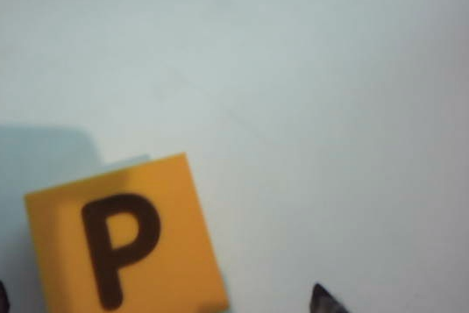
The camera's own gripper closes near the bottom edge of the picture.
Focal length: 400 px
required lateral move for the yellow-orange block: Left.
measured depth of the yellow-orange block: 0.12 m.
